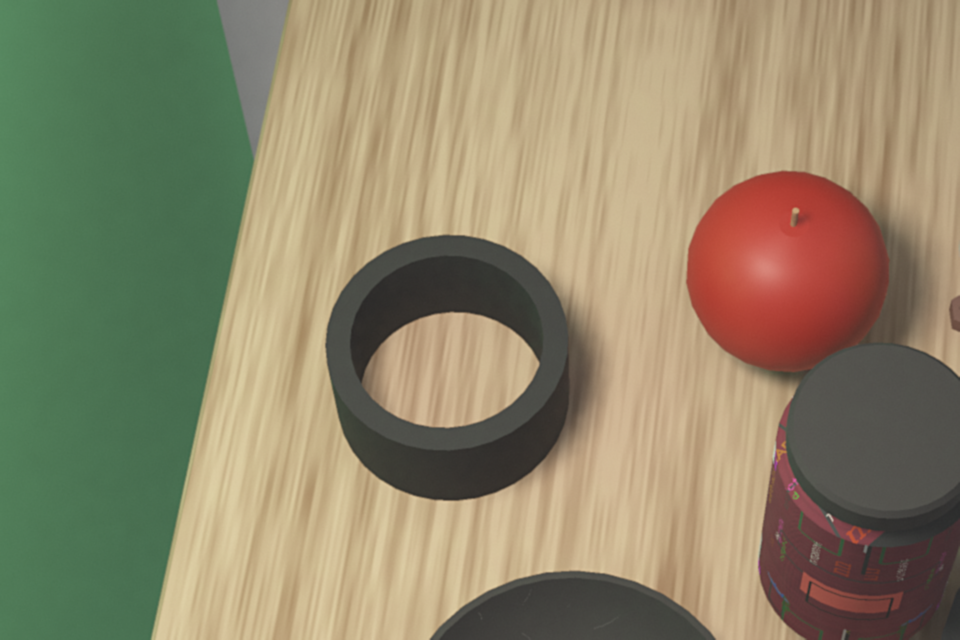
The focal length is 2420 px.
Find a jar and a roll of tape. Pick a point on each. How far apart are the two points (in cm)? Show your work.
Jar: pixel (864, 496), depth ≈ 82.2 cm
Roll of tape: pixel (431, 291), depth ≈ 99.2 cm
Difference across the image ≈ 16.6 cm
Depth difference = 99.2 - 82.2 = 17.0 cm
Distance = √(difference across the image² + depth difference²) = √(16.6² + 17.0²) = 23.8 cm
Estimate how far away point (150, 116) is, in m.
1.473
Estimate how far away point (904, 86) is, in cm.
105.3
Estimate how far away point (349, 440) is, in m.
0.974
